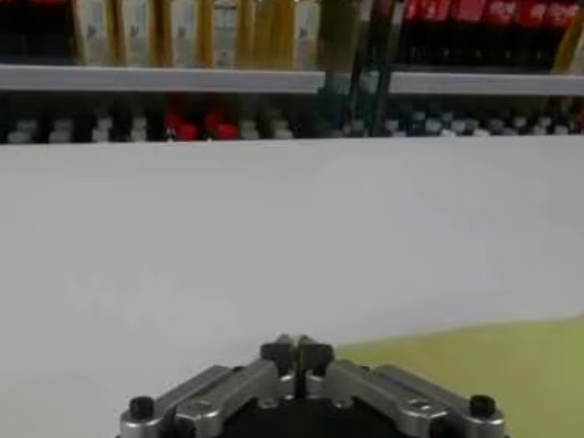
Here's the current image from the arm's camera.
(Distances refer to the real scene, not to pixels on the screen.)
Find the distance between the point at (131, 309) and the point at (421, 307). ~14.7 centimeters
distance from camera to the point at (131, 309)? ~24.2 centimeters
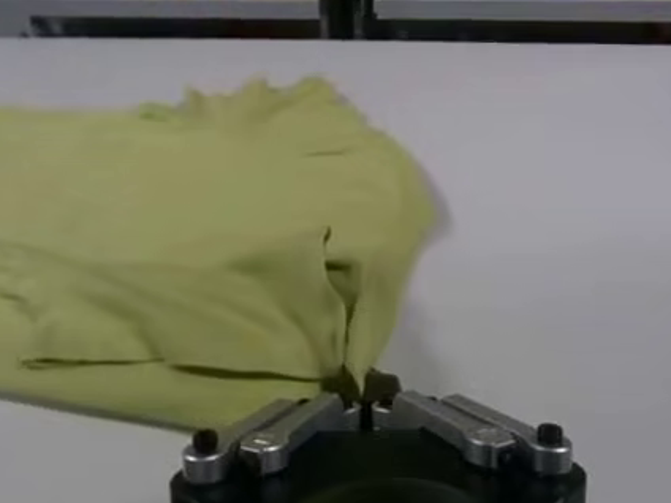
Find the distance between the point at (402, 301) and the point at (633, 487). ~13.4 centimeters
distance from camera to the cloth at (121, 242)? ~32.0 centimeters
